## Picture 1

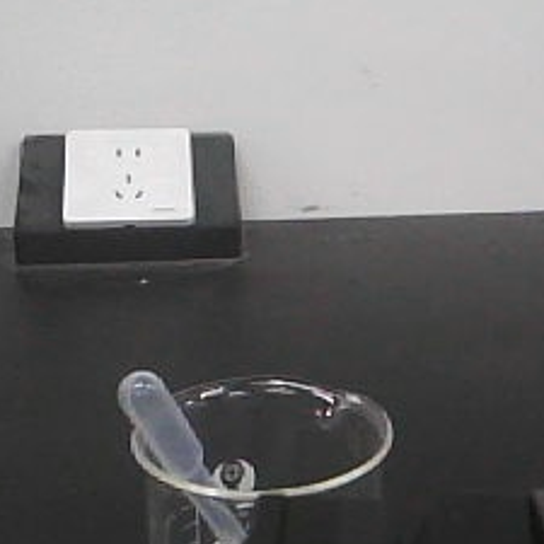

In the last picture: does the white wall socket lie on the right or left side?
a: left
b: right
a
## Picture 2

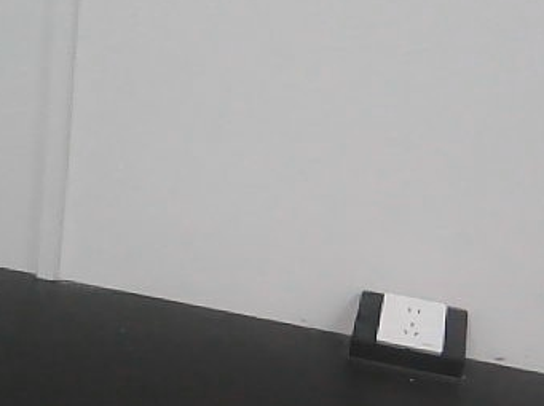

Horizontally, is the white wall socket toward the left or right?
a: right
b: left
a
